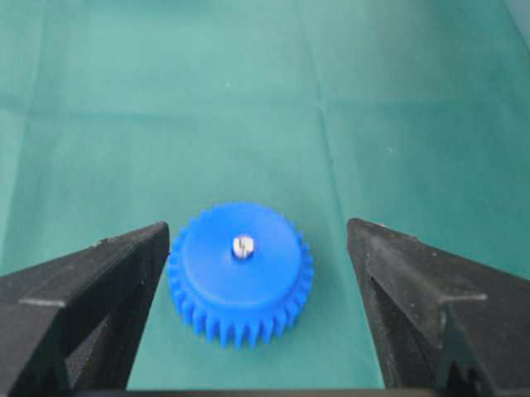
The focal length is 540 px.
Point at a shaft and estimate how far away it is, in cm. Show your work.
Position in the image: (242, 245)
Edge pixels: (243, 235), (243, 258)
Span in pixels = 258 − 235 = 23 px
True span ≈ 1.4 cm
Depth = focal length × true span ÷ span in pixels = 540 × 1.4 ÷ 23 = 32.9 cm
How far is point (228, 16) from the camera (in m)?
0.485
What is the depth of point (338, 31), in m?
0.485
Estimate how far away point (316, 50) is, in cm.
47.0
